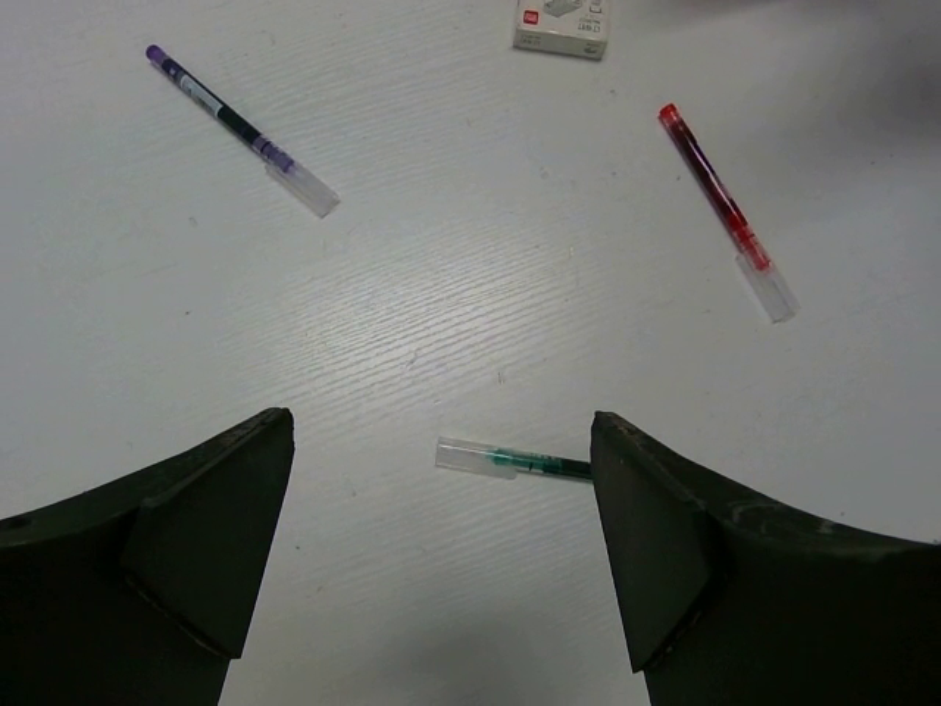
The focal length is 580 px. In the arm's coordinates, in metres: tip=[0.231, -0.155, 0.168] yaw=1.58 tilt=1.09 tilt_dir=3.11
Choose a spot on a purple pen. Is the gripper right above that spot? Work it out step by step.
Purple pen: at (285, 169)
Going straight down, the gripper lands at: (424, 452)
Offset right in the image ≈ -0.082 m
Offset up in the image ≈ 0.157 m
Image right, in the arm's axes = (cos(yaw), sin(yaw)) = (cos(1.58), sin(1.58)) = (-0.009, 1.000)
Image up, in the arm's axes = (-sin(yaw), cos(yaw)) = (-1.000, -0.009)
Move = offset right × image right + offset up × image up = -0.082 × (-0.009, 1.000) + 0.157 × (-1.000, -0.009) = (-0.156, -0.083) m
Target = tip + move = (0.231, -0.155) + (-0.156, -0.083) = (0.075, -0.238) m
Distance to move = √((-0.156)² + (-0.083)²) = 0.177 m
Lined up (within 0.02 m)? 0.177 ≥ 0.02, so no
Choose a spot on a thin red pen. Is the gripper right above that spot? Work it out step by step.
Thin red pen: at (762, 275)
Going straight down, the gripper lands at: (424, 452)
Offset right in the image ≈ 0.193 m
Offset up in the image ≈ 0.102 m
Image right, in the arm's axes = (cos(yaw), sin(yaw)) = (cos(1.58), sin(1.58)) = (-0.009, 1.000)
Image up, in the arm's axes = (-sin(yaw), cos(yaw)) = (-1.000, -0.009)
Move = offset right × image right + offset up × image up = 0.193 × (-0.009, 1.000) + 0.102 × (-1.000, -0.009) = (-0.104, 0.192) m
Target = tip + move = (0.231, -0.155) + (-0.104, 0.192) = (0.127, 0.037) m
Distance to move = √((-0.104)² + 0.192²) = 0.218 m
Lined up (within 0.02 m)? 0.218 ≥ 0.02, so no
